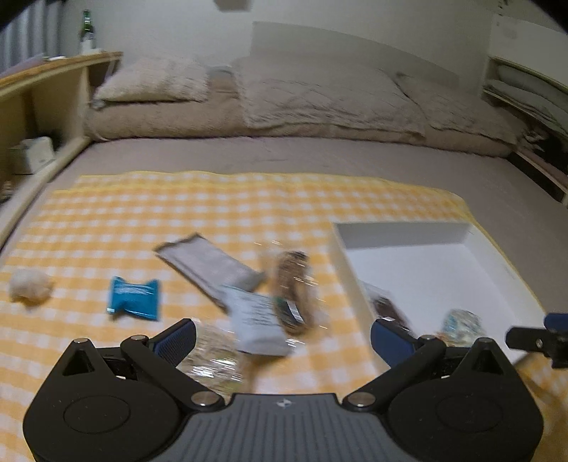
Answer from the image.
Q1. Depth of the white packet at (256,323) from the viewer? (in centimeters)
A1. 26.2

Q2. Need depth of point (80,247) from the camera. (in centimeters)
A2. 32.9

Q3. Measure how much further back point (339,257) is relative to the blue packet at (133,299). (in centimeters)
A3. 7.3

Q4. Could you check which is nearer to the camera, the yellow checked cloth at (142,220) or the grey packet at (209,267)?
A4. grey packet

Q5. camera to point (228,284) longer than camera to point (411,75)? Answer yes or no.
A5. no

